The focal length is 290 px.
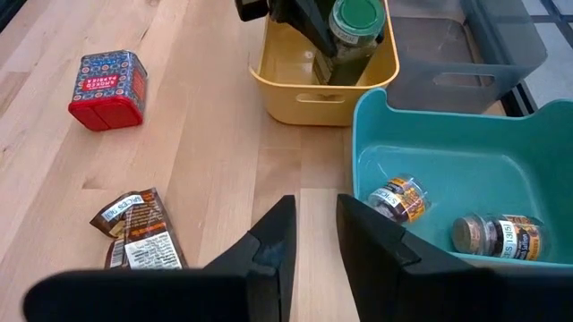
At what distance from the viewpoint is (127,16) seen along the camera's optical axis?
476mm

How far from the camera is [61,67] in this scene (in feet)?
1.373

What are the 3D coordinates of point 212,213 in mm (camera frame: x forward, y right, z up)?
(297, -72, -53)

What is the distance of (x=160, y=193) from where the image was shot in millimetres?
311

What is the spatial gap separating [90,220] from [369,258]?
28.7 centimetres

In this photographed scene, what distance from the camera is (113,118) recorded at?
33.9 centimetres

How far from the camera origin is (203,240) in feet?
0.928

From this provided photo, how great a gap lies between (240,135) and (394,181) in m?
0.180

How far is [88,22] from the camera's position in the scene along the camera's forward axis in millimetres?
471

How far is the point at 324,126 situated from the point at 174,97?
0.656ft

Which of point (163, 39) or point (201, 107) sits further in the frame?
point (163, 39)

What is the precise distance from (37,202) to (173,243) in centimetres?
16.9

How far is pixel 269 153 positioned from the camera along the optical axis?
1.089ft

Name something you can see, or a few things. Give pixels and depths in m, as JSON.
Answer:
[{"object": "yellow tray", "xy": [320, 100], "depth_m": 0.297}]

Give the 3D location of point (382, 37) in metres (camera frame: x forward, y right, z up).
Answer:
(0.272, 0.094, 0.117)

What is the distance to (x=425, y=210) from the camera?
259mm

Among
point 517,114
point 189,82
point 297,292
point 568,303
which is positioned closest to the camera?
point 568,303

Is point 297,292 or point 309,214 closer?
point 297,292
